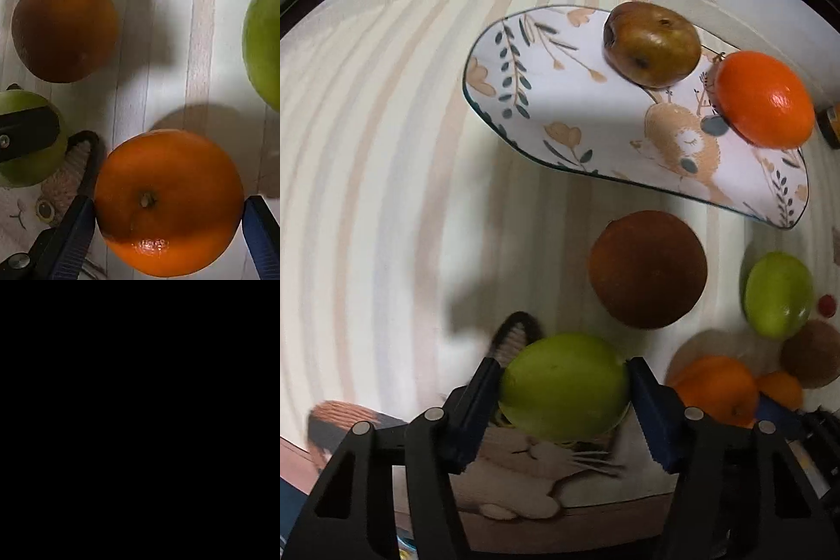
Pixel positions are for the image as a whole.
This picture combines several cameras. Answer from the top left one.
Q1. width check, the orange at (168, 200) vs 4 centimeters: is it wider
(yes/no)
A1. Yes

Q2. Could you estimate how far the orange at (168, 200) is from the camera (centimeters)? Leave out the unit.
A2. 9.8

